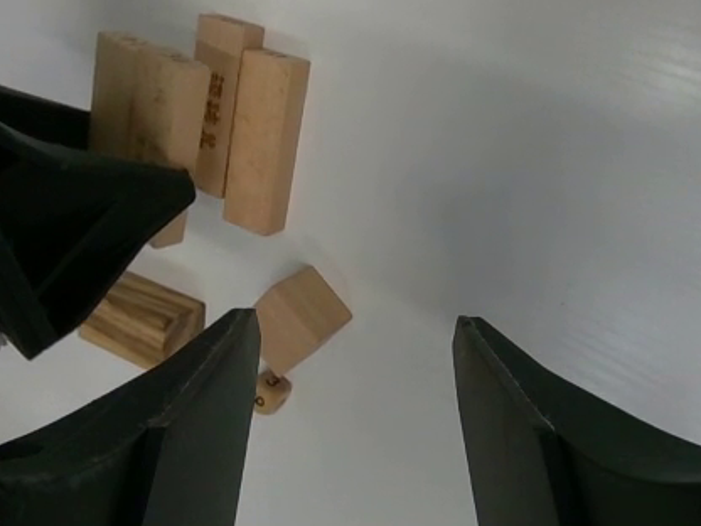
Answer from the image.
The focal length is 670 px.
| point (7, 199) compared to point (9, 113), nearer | point (7, 199) |
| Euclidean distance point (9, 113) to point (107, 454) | 21cm |
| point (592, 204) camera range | 23cm |
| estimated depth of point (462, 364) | 13cm |
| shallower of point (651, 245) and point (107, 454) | point (107, 454) |
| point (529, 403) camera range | 9cm |
